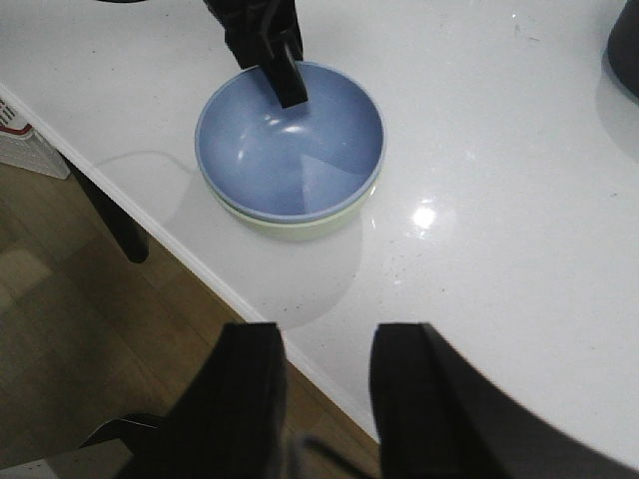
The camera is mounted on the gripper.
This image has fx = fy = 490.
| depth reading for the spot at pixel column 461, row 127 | 442 mm. |
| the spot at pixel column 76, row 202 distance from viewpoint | 1393 mm. |
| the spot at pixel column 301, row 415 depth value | 1078 mm. |
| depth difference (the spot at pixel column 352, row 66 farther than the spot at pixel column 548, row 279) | 123 mm. |
